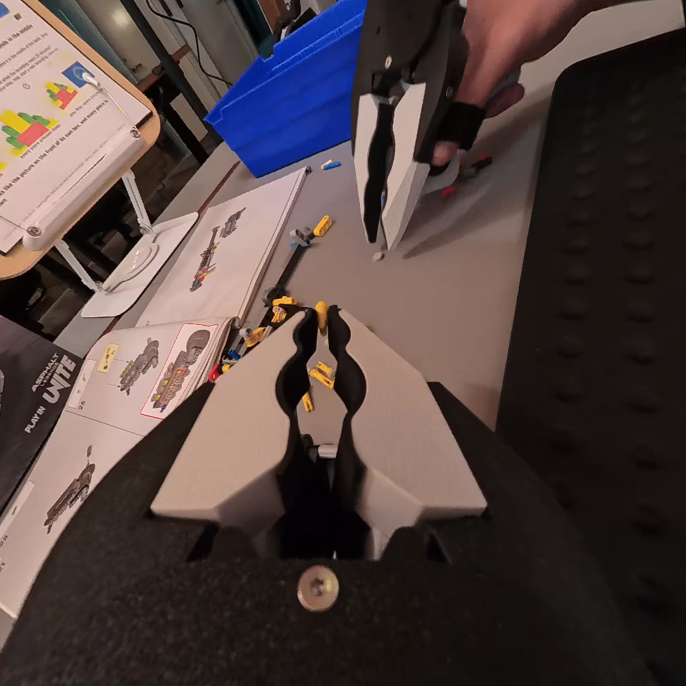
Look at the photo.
- distance camera to the small yellow pin at pixel x=321, y=311: 14.2 cm.
- the black foam mat at pixel x=619, y=299 camera depth: 16.3 cm.
- distance between the small yellow pin at pixel x=321, y=311 and the black foam mat at pixel x=619, y=299: 13.6 cm.
- the blue bin at pixel x=292, y=94–the instruction stand at pixel x=8, y=124 distance: 33.3 cm.
- est. distance point x=375, y=386 to the grey table at pixel x=423, y=321: 14.4 cm.
- point x=289, y=129 distance from lens: 46.0 cm.
- measured depth of point x=592, y=391: 14.5 cm.
- the blue bin at pixel x=292, y=94 camera distance: 42.1 cm.
